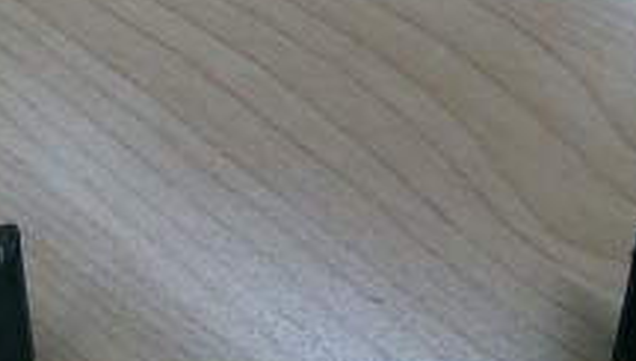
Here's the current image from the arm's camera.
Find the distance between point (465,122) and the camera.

~0.123 m

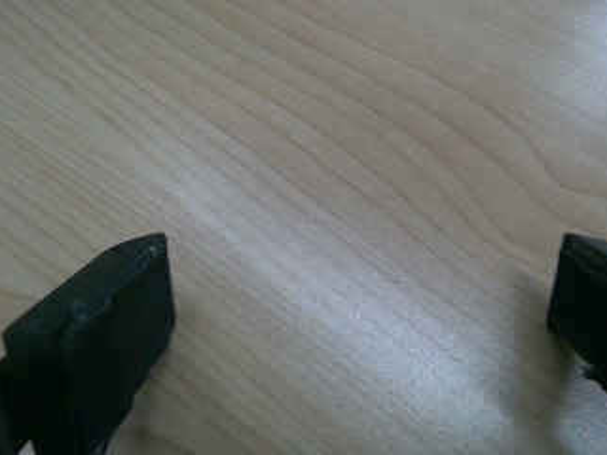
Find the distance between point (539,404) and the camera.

~0.088 m

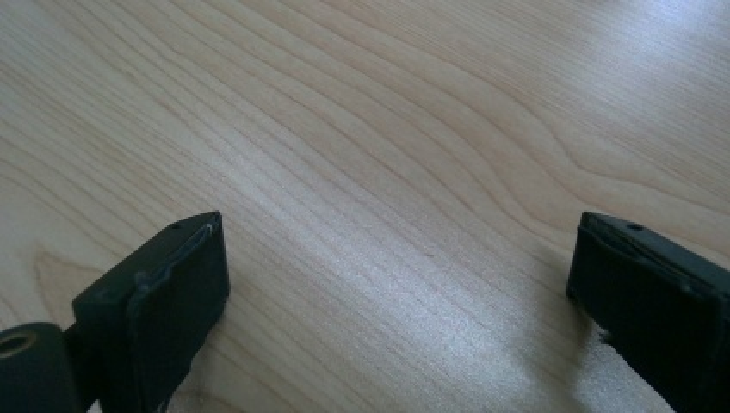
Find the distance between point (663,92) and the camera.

~0.130 m

